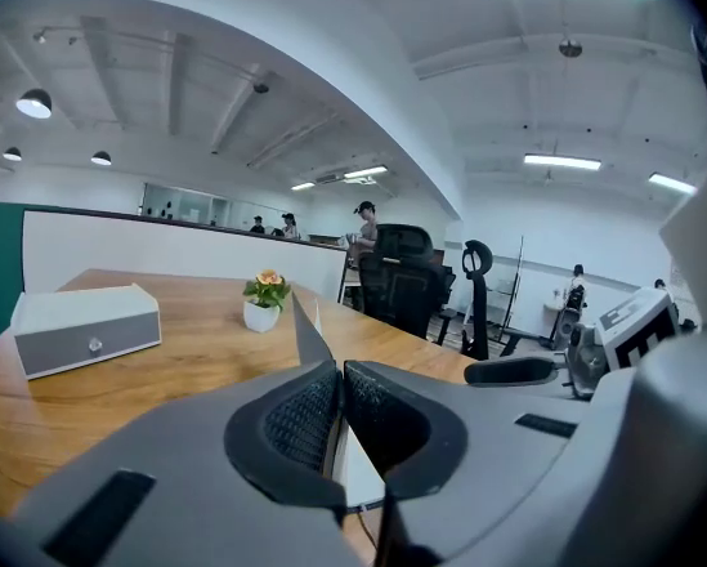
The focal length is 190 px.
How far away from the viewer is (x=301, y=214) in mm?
5429

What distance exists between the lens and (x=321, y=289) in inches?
52.60

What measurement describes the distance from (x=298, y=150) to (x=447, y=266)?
179.59 inches

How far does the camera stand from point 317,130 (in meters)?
3.322

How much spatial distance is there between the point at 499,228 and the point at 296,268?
4.185m

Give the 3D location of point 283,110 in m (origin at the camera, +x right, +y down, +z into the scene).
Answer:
(-1.257, -3.253, 2.713)

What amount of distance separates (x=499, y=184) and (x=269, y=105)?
4897 mm

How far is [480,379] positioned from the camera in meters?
0.192

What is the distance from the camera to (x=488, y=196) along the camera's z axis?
3533mm

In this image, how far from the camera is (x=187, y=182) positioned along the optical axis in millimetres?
3431

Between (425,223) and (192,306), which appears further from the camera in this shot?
(425,223)

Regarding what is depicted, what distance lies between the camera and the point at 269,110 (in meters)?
2.695

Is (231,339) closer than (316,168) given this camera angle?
Yes

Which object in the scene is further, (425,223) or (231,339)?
(425,223)

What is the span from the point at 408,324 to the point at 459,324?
307.2 centimetres

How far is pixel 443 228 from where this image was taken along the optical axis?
416.7cm

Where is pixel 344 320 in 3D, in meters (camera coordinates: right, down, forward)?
(-0.030, 0.126, 0.662)

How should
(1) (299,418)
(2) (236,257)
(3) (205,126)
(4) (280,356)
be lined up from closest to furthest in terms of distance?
(1) (299,418)
(4) (280,356)
(2) (236,257)
(3) (205,126)

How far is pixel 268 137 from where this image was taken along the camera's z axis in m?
3.666

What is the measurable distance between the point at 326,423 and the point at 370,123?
2066 mm

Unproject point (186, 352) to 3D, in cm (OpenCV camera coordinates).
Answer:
(-30.0, 13.3, 27.5)

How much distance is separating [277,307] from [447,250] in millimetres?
4282

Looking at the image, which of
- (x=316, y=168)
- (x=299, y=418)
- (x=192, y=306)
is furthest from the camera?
(x=316, y=168)
